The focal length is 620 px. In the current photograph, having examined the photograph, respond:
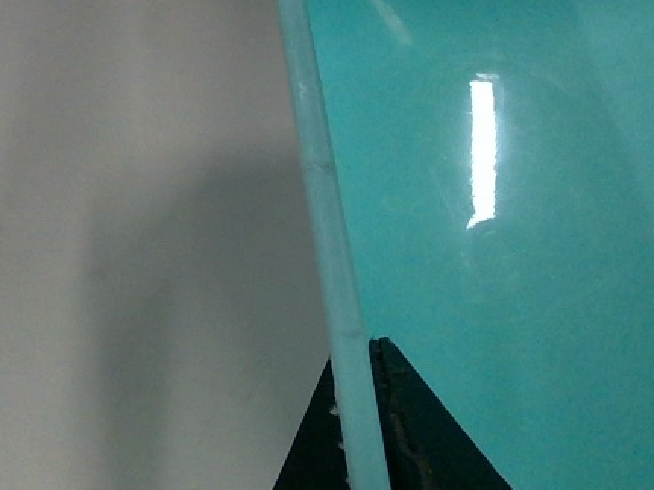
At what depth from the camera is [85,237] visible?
271 millimetres

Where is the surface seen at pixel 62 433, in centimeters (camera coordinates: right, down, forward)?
(-10.4, 7.4, 23.9)

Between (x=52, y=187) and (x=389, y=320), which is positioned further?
(x=52, y=187)

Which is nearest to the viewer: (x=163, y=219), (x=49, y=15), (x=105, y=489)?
(x=105, y=489)

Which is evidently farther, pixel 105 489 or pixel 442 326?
pixel 105 489

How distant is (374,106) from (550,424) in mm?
100

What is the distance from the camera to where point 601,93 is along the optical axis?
189mm

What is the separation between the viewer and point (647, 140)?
18.7 centimetres

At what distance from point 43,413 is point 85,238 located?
0.250 feet

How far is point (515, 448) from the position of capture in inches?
6.29

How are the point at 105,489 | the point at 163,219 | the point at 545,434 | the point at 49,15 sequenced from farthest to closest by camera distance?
1. the point at 49,15
2. the point at 163,219
3. the point at 105,489
4. the point at 545,434

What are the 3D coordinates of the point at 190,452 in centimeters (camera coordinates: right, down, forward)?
(-5.2, 7.9, 23.1)

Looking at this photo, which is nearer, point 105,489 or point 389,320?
point 389,320

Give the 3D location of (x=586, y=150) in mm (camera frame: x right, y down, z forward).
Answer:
(77, -28, 184)

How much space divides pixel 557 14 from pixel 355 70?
69 millimetres

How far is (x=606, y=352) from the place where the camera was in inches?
6.64

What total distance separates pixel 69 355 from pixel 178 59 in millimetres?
161

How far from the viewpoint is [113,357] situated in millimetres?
250

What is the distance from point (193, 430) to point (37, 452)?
0.06 meters

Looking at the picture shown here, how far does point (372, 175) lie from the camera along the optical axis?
176 mm

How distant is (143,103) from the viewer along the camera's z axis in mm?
303

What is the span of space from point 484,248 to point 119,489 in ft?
0.51

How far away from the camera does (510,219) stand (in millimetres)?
176
